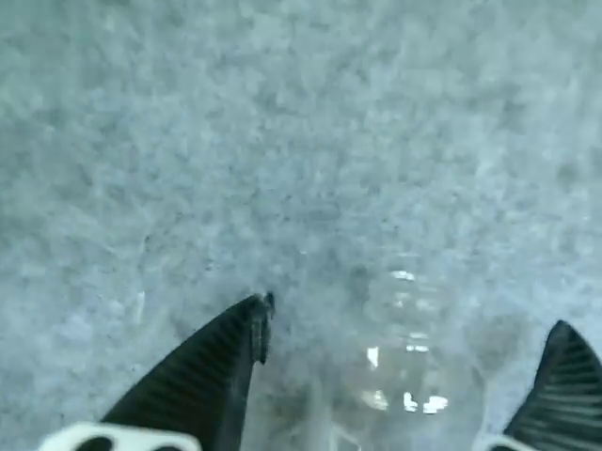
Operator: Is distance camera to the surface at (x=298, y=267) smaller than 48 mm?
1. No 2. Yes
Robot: 1
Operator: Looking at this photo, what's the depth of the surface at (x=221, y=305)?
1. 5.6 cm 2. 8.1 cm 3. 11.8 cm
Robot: 3
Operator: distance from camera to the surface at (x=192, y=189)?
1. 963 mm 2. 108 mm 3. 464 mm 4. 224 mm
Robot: 2
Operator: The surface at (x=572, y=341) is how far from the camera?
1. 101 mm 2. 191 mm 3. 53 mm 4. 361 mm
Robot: 1
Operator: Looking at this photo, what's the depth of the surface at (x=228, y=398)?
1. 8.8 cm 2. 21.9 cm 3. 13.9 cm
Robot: 1
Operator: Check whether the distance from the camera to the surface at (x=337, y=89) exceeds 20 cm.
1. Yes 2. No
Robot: 2
